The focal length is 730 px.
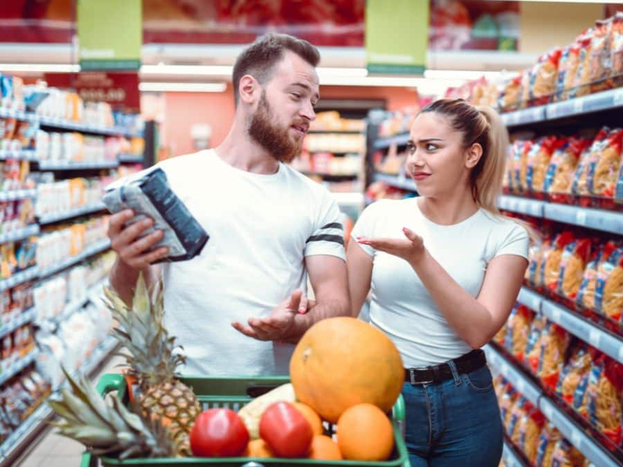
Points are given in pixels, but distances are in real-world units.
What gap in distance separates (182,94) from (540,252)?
1395cm

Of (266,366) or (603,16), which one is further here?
(603,16)

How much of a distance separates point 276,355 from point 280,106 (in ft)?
2.09

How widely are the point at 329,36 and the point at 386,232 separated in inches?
332

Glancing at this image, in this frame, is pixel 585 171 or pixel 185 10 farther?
pixel 185 10

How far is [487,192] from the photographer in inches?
86.9

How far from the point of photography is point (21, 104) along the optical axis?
4797 millimetres

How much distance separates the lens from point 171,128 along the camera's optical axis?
1666 centimetres

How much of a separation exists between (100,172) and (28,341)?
3.21 m

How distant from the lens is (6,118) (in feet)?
15.0

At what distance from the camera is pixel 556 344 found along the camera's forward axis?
3.38m

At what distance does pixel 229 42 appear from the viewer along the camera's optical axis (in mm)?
10486

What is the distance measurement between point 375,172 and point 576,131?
5212 millimetres

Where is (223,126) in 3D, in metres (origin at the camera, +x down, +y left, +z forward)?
(-2.43, 2.00, 16.66)

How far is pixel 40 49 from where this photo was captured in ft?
36.0

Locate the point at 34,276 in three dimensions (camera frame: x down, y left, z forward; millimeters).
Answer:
(291, 1874, 5036)

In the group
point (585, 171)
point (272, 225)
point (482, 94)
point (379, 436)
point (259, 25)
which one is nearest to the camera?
point (379, 436)

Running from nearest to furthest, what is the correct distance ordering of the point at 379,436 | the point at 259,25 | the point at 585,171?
the point at 379,436
the point at 585,171
the point at 259,25

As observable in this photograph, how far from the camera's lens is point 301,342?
1.27 metres

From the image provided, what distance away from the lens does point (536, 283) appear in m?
3.62

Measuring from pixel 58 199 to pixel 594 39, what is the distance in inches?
166

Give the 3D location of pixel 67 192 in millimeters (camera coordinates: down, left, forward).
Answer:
(-330, 1970, 5989)

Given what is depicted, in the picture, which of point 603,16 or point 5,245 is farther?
point 603,16
